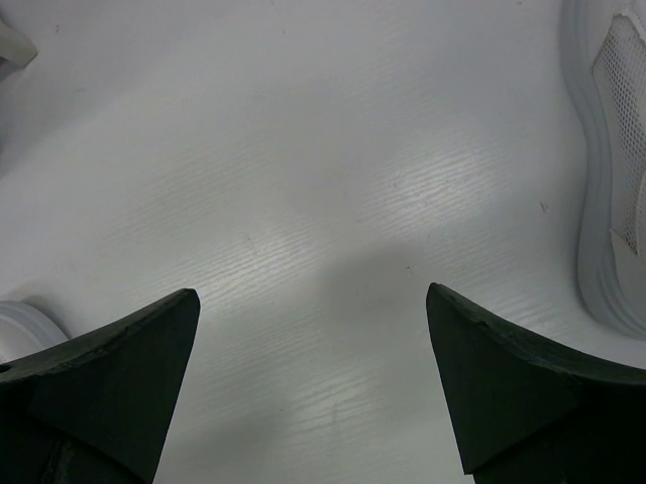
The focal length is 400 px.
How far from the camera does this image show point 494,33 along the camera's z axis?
0.813 feet

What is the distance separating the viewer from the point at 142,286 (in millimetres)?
284

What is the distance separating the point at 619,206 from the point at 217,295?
9.50 inches

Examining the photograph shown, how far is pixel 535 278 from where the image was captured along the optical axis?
0.245m

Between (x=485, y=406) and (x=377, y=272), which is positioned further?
(x=377, y=272)

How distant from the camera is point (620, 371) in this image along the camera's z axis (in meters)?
0.070

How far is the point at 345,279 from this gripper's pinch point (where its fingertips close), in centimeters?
11.5

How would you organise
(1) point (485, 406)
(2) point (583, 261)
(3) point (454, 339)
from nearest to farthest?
(1) point (485, 406) → (3) point (454, 339) → (2) point (583, 261)

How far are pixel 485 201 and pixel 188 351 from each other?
196 mm

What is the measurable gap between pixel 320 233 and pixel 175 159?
11.6 cm

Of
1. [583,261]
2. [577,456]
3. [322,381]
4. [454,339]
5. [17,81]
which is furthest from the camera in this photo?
[17,81]

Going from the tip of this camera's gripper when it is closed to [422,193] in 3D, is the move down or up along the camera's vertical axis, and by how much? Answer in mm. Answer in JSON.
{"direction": "up", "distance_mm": 52}

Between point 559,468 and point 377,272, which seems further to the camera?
point 377,272

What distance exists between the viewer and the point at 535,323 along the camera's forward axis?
246 millimetres

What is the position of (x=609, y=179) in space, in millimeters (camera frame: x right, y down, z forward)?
(151, -35, 210)

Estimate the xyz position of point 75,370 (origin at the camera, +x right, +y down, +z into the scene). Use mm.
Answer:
(-49, 25, 77)

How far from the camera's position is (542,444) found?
0.232 ft

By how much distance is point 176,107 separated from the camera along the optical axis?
0.915ft

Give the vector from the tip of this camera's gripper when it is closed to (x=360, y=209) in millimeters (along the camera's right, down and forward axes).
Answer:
(29, -42, 112)

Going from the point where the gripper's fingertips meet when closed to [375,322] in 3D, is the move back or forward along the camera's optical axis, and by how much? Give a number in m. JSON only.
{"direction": "forward", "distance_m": 0.111}

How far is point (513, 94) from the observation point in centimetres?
24.6

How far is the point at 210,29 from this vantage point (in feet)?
0.902

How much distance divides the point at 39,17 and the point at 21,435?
0.346 metres

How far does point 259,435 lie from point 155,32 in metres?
0.292

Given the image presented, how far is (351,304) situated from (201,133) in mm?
156

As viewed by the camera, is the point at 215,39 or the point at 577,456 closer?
the point at 577,456

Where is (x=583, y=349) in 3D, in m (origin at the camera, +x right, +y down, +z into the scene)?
(0.159, 0.064, 0.242)
